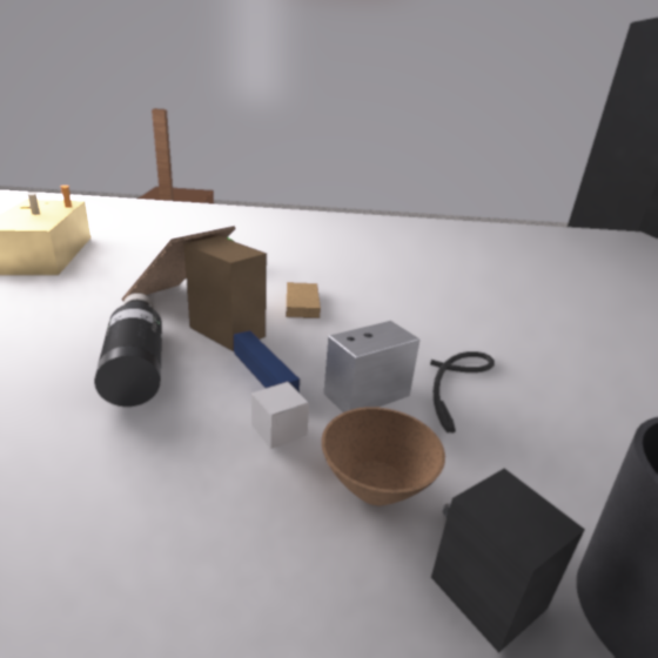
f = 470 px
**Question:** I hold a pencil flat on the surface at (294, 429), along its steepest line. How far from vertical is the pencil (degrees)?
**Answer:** Roughly 0°.

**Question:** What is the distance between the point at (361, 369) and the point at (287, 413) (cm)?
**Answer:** Roughly 7.0 cm.

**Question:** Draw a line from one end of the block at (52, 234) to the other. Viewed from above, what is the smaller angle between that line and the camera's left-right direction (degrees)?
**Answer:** Roughly 79°.

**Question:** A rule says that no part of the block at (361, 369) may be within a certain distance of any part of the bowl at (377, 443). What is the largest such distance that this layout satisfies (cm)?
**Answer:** Roughly 3.5 cm.

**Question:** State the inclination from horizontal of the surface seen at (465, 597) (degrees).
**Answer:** Roughly 90°.

